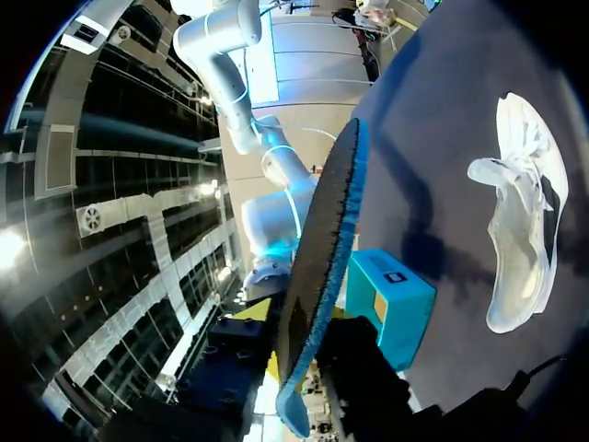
Who is nearer to the camera, the point at 147,232 or the point at 434,184? Answer in a sentence.
=> The closer one is the point at 434,184.
Who is nearer to the camera, the point at 397,135 or the point at 385,227? Answer in a sentence.
=> The closer one is the point at 397,135.
Who is nearer to the camera, the point at 299,64 or the point at 226,243? Answer in a sentence.
=> The closer one is the point at 299,64.
From this vantage point, how far off is the point at 349,296? A rough figure will do. Answer in a sentence.
=> It's 29 in away.
Measure the point at 385,227 to the point at 434,184, straight line. A rough figure will do. Tell me briefly.
=> About 13 in, straight-line.
Measure the straight-line distance from the point at 299,64 to the point at 349,296. A rough figure will do. Answer in a sentence.
=> I get 95 in.
